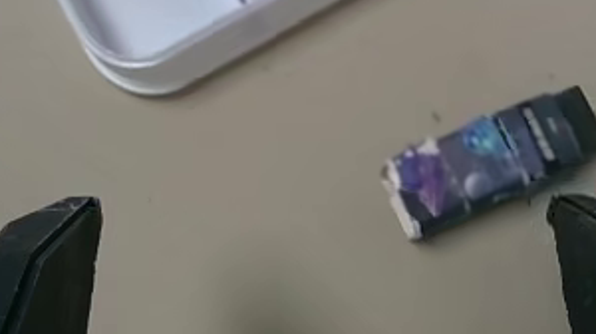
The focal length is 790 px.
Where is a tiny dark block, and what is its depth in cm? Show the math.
Position in the image: (493, 162)
Endpoints: (393, 204), (592, 115)
Apparent size = √((592 − 393)² + (204 − 115)²) = 218 px
Real size ≈ 4.5 cm
Distance from the camera = focal length × real size / apparent size = 790 × 4.5 / 218 = 16.3 cm
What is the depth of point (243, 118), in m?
0.181
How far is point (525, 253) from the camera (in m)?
0.164
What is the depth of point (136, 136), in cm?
18.3
